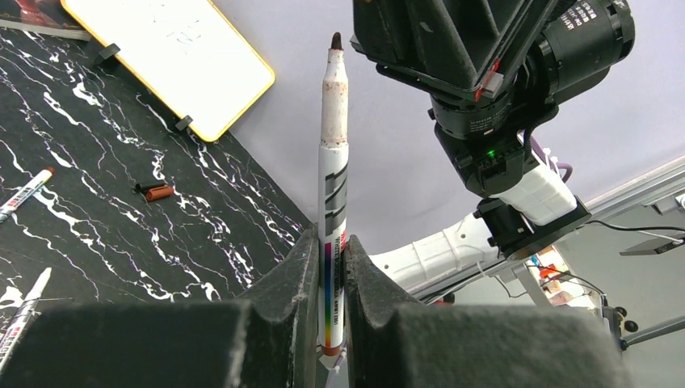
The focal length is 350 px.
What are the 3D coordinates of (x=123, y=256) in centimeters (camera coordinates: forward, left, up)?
(40.7, 25.1, -7.0)

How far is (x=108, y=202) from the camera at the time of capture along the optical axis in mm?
429

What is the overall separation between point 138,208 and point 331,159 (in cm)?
43.3

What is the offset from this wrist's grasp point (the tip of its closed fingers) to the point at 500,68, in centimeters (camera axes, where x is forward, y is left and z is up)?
(0.7, -7.6, 7.7)

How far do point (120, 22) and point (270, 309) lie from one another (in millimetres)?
655

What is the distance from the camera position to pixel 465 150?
0.286 m

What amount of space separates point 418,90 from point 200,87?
40.7 centimetres

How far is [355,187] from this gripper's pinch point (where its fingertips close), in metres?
0.648

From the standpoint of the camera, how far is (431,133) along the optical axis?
714mm

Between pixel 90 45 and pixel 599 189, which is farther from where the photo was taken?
pixel 599 189

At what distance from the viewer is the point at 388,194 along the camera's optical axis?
2.588ft

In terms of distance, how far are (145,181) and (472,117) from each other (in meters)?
0.442

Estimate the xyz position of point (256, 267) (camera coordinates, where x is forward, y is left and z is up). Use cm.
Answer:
(57.5, 13.1, -11.6)

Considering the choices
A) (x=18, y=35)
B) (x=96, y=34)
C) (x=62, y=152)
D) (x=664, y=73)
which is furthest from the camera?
(x=664, y=73)

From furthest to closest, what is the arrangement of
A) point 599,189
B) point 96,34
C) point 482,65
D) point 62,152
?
point 599,189
point 96,34
point 62,152
point 482,65

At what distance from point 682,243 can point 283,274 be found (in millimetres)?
680

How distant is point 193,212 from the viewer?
0.532 m

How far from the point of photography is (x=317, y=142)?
29.87 inches

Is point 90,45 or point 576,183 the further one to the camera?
point 576,183

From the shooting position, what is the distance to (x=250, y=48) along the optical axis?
26.76 inches

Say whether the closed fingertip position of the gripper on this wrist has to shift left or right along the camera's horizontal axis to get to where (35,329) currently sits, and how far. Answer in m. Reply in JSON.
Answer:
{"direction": "left", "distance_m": 0.027}

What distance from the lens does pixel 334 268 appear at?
0.407ft

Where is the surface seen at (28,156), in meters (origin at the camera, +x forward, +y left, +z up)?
(0.383, 0.342, 0.045)

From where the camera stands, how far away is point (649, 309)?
7.043 ft

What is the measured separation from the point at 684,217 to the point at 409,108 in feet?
1.775

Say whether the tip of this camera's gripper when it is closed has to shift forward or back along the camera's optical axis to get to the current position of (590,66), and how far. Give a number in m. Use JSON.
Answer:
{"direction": "forward", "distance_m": 0.071}

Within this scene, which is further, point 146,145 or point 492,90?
point 146,145
